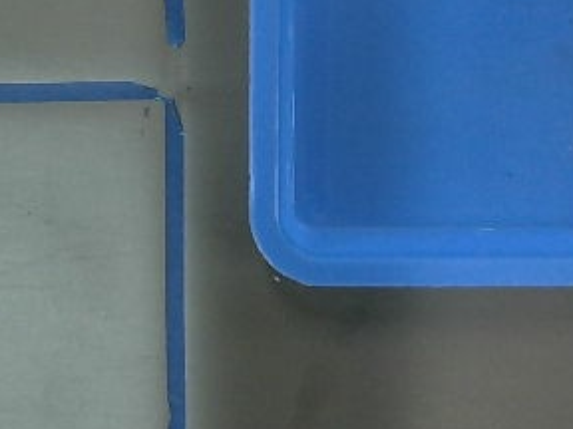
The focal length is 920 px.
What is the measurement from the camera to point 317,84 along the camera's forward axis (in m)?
0.488

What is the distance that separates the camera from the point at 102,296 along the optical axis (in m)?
0.495

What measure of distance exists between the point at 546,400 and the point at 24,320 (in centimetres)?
28.6

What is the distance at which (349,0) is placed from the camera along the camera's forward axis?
0.483m

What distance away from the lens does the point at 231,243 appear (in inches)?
19.62

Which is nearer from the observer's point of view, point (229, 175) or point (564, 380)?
point (229, 175)

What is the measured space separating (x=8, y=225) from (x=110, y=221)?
0.055 metres

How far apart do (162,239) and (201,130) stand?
6.3cm

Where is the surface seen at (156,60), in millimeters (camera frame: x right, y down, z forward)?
(-68, -81, 478)

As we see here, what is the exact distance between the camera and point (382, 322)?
514 millimetres

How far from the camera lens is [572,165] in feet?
1.672

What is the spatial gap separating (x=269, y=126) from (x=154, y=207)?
0.081 metres

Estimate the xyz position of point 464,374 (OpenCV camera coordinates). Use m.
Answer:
(0.095, 0.086, 0.523)

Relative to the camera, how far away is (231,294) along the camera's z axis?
0.503m

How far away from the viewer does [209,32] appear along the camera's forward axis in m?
0.479

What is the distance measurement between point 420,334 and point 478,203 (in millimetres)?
77

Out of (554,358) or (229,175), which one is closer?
(229,175)

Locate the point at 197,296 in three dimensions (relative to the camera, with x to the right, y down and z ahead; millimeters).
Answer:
(-48, 45, 501)

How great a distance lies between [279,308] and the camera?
0.507 m

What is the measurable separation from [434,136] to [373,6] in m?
0.075

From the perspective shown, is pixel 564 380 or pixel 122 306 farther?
pixel 564 380
